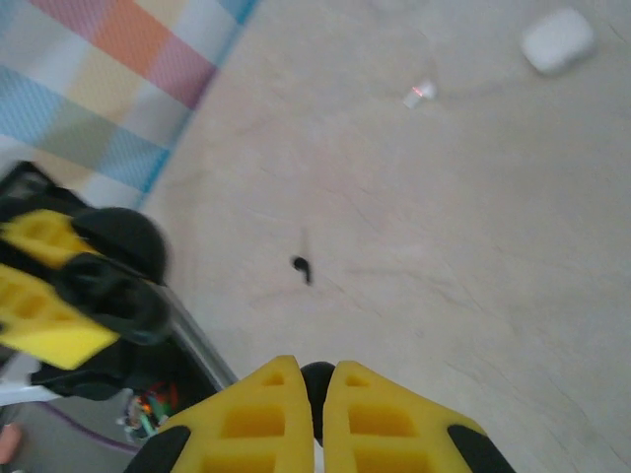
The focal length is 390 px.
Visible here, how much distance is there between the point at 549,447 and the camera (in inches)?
9.98

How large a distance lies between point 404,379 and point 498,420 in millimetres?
74

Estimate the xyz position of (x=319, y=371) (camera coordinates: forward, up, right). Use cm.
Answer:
(8.4, -2.9, 0.2)

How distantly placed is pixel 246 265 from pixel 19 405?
588 mm

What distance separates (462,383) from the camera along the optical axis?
0.295 metres

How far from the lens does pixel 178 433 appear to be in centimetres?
6.1

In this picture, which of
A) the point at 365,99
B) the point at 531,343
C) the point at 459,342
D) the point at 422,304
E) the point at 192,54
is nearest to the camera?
the point at 531,343

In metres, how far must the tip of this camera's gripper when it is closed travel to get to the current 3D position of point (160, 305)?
0.071

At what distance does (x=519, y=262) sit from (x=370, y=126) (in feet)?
0.685

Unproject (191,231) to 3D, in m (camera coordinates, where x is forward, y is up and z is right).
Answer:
(0.556, 0.010, -0.171)

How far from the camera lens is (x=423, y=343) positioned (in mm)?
321

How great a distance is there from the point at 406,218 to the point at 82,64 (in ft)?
1.727

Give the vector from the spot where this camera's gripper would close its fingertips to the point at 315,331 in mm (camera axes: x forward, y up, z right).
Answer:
(293, -58, 3)

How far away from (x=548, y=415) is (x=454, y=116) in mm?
257

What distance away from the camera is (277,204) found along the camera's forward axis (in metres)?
0.467

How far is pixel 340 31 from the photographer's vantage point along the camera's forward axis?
491mm

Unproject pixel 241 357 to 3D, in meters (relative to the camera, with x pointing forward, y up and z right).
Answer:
(0.433, -0.134, -0.078)

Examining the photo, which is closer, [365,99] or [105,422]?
[365,99]

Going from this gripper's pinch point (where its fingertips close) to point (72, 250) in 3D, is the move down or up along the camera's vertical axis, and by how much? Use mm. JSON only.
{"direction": "up", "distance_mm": 30}

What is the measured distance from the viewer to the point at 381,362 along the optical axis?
0.338 metres

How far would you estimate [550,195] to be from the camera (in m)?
0.296

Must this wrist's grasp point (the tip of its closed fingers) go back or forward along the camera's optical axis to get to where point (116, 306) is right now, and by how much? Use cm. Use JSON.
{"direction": "forward", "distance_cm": 4.4}

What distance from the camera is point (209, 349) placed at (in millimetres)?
469

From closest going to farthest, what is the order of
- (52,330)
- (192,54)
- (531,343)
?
(52,330), (531,343), (192,54)

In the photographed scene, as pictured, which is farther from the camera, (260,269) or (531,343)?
(260,269)

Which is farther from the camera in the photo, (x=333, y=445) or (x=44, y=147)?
(x=44, y=147)
